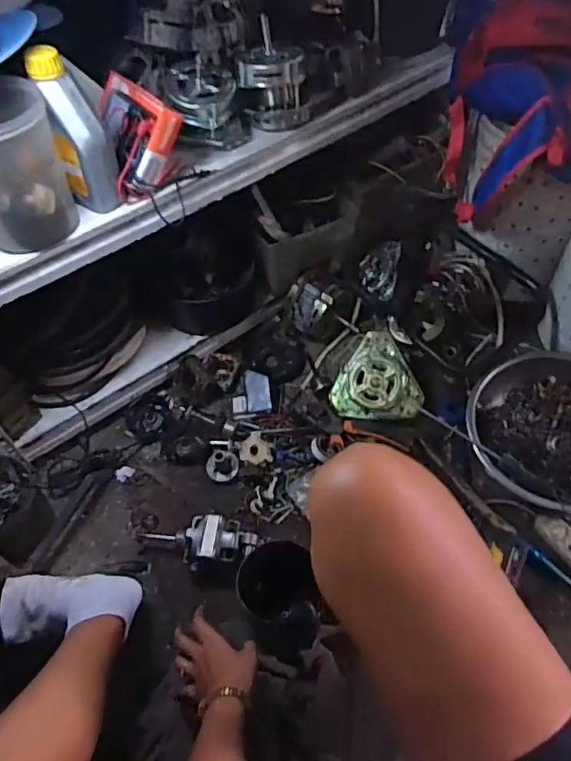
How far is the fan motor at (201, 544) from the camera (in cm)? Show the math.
Edges: (142, 535), (262, 542)
Actual span ≈ 19.6 cm
Span in pixels = √((262 - 142)² + (542 - 535)²) = 120 px
Focal length ≈ 560 px
Distance from the camera = focal length × actual span / span in pixels = 560 × 19.6 / 120 = 91.5 cm
